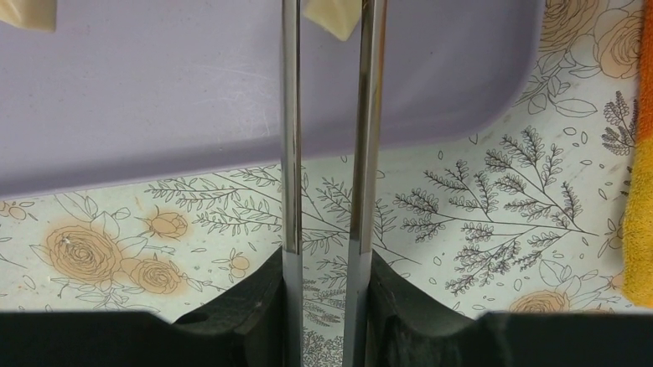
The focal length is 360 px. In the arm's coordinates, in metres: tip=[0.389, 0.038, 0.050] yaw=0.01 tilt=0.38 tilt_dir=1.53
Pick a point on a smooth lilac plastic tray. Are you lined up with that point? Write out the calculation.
Smooth lilac plastic tray: pixel (128, 98)
Spot straight below the gripper: (325, 198)
Gap right in the picture ≈ -0.085 m
Gap up in the picture ≈ 0.054 m
Picture right, in the arm's axes = (cos(yaw), sin(yaw)) = (cos(0.01), sin(0.01)) = (1.000, 0.010)
Picture up, in the arm's axes = (-sin(yaw), cos(yaw)) = (-0.010, 1.000)
Move = gap right × picture right + gap up × picture up = -0.085 × (1.000, 0.010) + 0.054 × (-0.010, 1.000) = (-0.086, 0.053) m
Target = tip + move = (0.389, 0.038) + (-0.086, 0.053) = (0.303, 0.091) m
Distance to move = √((-0.086)² + 0.053²) = 0.101 m
Lined up (within 0.02 m)? 0.101 ≥ 0.02, so no
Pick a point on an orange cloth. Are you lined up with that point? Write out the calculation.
Orange cloth: pixel (652, 222)
Spot straight below the gripper: (325, 198)
Gap right in the picture ≈ 0.161 m
Gap up in the picture ≈ -0.007 m
Picture right, in the arm's axes = (cos(yaw), sin(yaw)) = (cos(0.01), sin(0.01)) = (1.000, 0.010)
Picture up, in the arm's axes = (-sin(yaw), cos(yaw)) = (-0.010, 1.000)
Move = gap right × picture right + gap up × picture up = 0.161 × (1.000, 0.010) + (-0.007) × (-0.010, 1.000) = (0.161, -0.005) m
Target = tip + move = (0.389, 0.038) + (0.161, -0.005) = (0.550, 0.033) m
Distance to move = √(0.161² + (-0.005)²) = 0.161 m
Lined up (within 0.02 m)? 0.161 ≥ 0.02, so no
